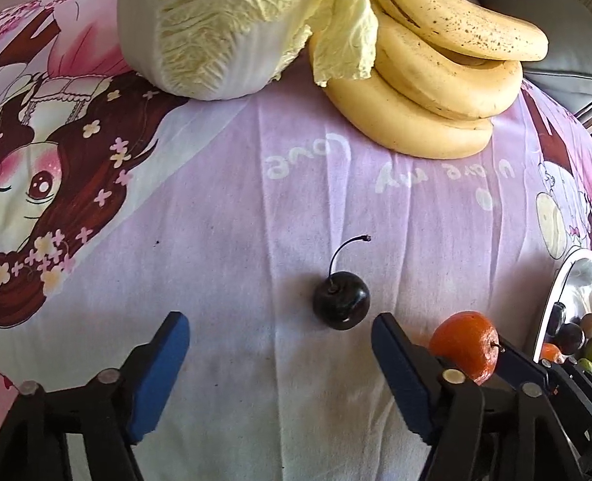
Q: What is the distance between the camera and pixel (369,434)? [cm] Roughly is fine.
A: I'd say 13 cm.
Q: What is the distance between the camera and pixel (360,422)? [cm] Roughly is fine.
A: I'd say 14 cm.
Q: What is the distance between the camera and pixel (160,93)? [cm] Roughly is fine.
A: I'd say 17 cm.
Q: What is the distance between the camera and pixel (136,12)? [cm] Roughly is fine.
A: I'd say 9 cm.
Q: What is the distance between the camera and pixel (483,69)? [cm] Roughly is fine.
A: I'd say 15 cm.
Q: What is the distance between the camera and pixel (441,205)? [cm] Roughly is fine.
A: I'd say 18 cm.
